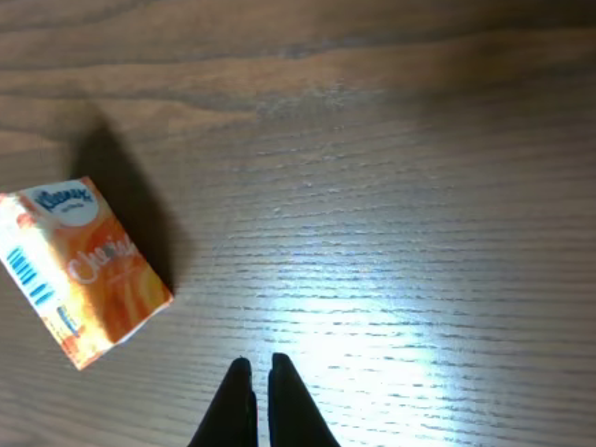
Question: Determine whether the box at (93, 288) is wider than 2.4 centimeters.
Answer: Yes

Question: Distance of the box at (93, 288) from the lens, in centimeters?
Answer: About 17.5 centimeters

